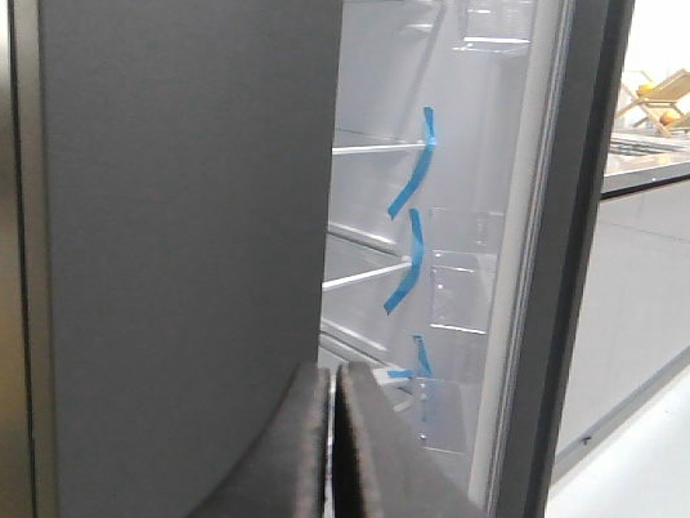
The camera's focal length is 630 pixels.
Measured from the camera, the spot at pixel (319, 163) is 641 millimeters away.
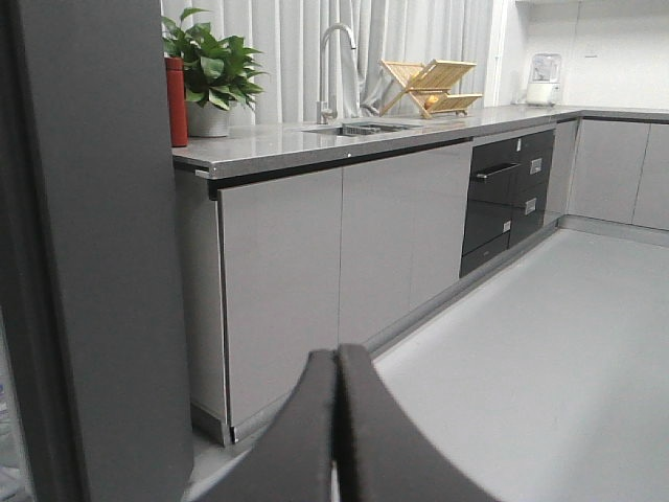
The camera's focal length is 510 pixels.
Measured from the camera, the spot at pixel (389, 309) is 1808 millimeters away.
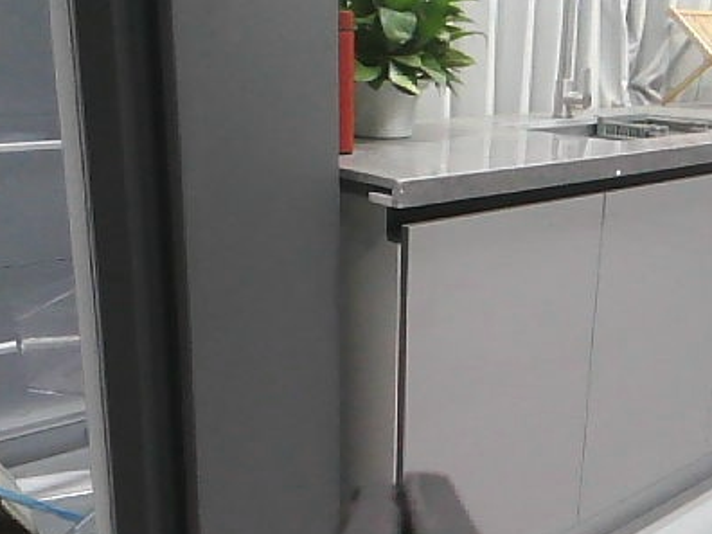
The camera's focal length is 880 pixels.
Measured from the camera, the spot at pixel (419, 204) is 1299 millimeters away.
